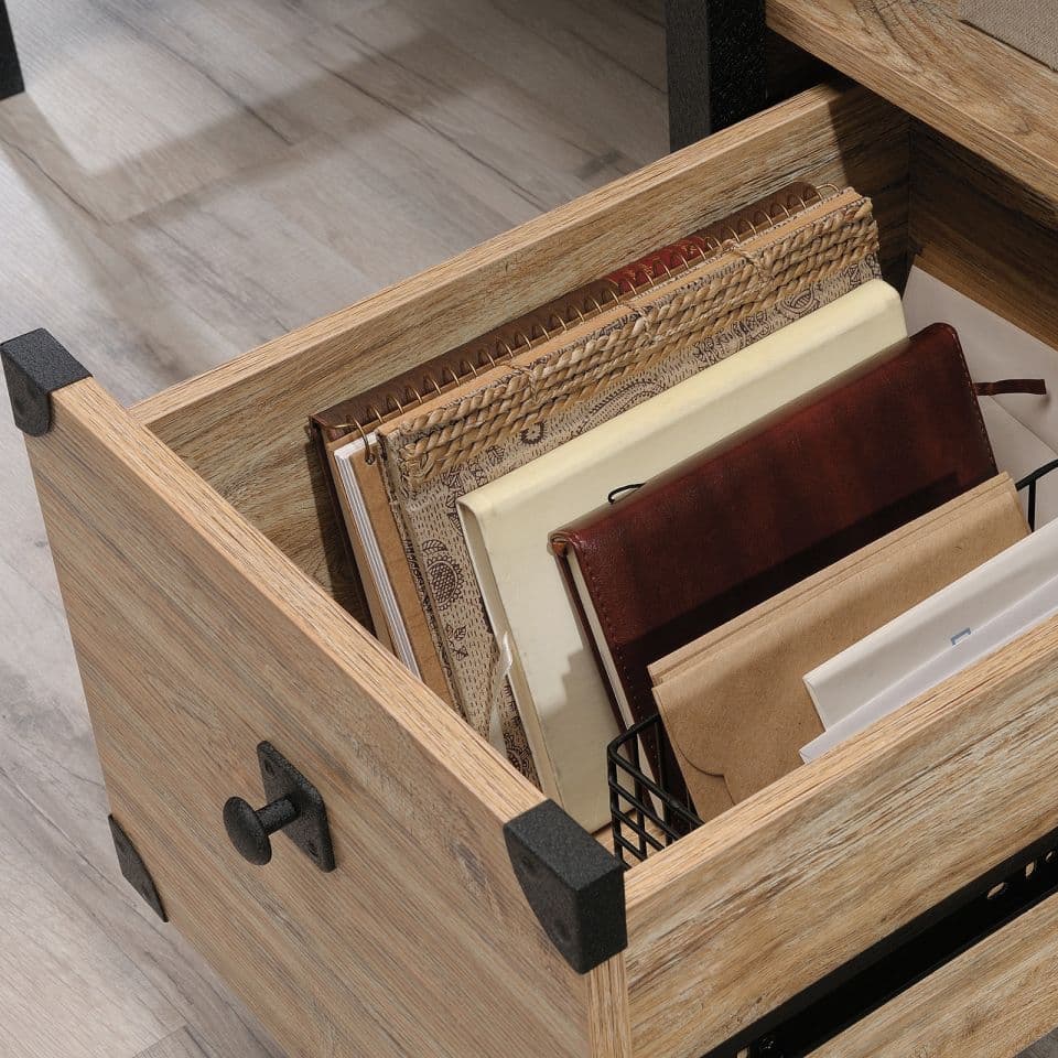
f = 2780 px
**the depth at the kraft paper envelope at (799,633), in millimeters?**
1174 millimeters

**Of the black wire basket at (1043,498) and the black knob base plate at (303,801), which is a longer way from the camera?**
The black wire basket

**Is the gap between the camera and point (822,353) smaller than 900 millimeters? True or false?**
False

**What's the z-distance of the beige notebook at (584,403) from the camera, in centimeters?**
121.7 centimeters

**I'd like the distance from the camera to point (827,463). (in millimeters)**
1237 millimeters

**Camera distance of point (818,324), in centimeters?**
126.6 centimeters

